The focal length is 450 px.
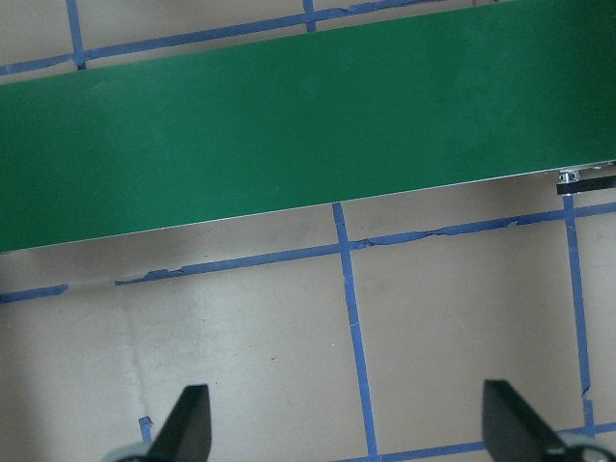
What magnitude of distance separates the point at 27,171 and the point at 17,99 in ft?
0.213

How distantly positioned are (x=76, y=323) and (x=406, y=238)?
37.3 cm

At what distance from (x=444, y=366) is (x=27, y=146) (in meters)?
0.471

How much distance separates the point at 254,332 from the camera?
1.607 ft

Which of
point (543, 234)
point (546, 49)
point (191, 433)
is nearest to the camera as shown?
point (191, 433)

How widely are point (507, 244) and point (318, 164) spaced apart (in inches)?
9.01

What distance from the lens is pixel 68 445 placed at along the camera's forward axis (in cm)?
50.8

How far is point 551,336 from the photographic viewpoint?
1.582ft

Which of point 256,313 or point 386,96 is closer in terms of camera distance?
point 386,96

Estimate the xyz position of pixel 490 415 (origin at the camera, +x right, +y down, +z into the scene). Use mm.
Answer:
(57, 57, 138)

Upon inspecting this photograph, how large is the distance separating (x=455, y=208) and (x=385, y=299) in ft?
0.400

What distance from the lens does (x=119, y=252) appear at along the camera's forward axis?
0.485 m

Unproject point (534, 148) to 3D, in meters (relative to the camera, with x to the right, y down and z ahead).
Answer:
(0.200, -0.074, 0.393)

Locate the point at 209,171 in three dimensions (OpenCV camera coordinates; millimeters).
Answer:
(-89, -54, 403)

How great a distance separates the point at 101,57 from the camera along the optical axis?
0.466 meters

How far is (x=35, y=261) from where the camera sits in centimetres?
48.8

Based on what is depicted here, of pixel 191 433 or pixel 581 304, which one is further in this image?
pixel 581 304

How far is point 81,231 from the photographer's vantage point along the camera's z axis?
1.345 feet

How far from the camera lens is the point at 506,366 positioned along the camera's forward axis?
1.596ft

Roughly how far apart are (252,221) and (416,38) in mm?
239

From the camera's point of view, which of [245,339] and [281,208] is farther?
[245,339]

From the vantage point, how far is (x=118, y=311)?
49.1 cm

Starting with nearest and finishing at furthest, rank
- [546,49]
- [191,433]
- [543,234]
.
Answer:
[191,433], [546,49], [543,234]
